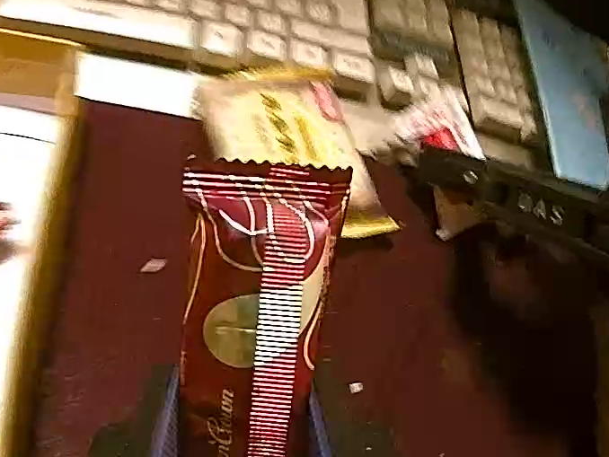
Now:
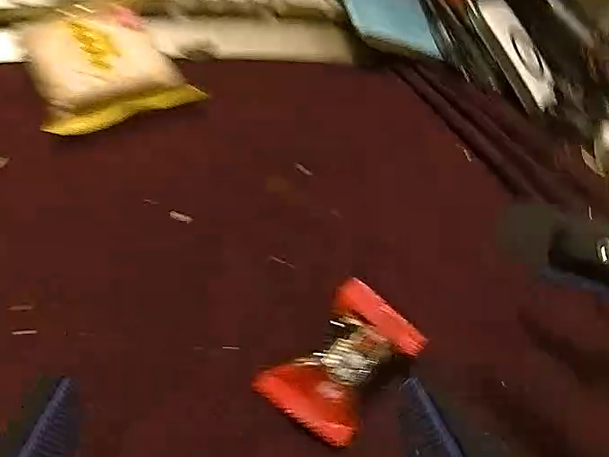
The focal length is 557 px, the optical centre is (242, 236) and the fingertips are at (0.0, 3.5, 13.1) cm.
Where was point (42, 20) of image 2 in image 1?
[230, 80]
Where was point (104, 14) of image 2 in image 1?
[302, 93]
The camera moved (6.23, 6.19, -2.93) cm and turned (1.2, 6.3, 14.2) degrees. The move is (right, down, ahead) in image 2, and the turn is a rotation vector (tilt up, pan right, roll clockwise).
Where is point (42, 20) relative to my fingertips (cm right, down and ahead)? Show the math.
Match in image 1: (230, 80)
Lens distortion: too large to triangulate
Estimated depth ≈ 29.2 cm
Right of the camera ≈ -11.6 cm
Down from the camera ≈ -12.6 cm
From the fingertips = (right, down, depth) - fingertips = (-11.6, -12.6, 29.2) - (0.0, 3.5, 13.1) = (-11.6, -16.1, 16.1) cm
Between the fingers? no
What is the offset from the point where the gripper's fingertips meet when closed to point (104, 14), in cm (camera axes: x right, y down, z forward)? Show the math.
Match in image 1: (302, 93)
Lens distortion: too large to triangulate
Estimated depth ≈ 29.9 cm
Right of the camera ≈ -8.0 cm
Down from the camera ≈ -12.9 cm
From the fingertips = (right, down, depth) - fingertips = (-8.0, -12.9, 29.9) - (0.0, 3.5, 13.1) = (-8.0, -16.4, 16.8) cm
Between the fingers? no
